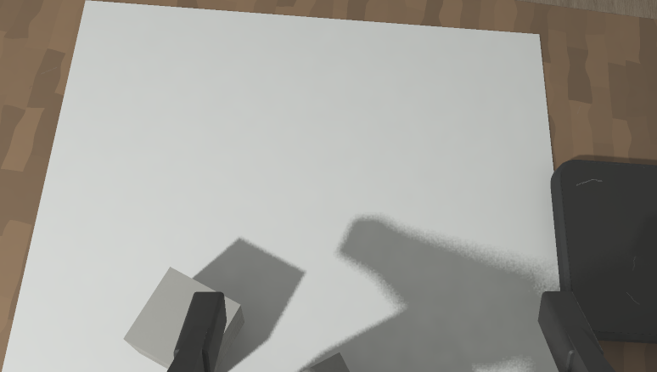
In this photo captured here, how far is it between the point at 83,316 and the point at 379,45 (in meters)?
0.170

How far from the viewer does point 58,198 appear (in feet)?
0.870

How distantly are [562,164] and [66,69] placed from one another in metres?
0.215

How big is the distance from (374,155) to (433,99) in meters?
0.039

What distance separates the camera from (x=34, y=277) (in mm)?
252

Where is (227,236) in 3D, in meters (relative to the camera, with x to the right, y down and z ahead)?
(-0.040, 0.020, 0.264)

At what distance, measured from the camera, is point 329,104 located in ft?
0.953

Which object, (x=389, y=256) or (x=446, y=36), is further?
(x=446, y=36)

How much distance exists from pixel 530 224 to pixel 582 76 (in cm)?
8.1

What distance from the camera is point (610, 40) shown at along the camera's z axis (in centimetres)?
31.6

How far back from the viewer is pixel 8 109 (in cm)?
28.0

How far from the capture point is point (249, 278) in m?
0.257

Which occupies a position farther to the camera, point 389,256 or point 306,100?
point 306,100

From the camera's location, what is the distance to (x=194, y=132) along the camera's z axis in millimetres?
281

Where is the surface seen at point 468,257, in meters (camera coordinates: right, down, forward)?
(0.056, 0.029, 0.267)

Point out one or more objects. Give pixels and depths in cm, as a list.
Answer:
- block (170, 318): 22.2 cm

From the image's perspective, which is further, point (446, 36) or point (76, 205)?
point (446, 36)

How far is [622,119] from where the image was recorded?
0.979 ft
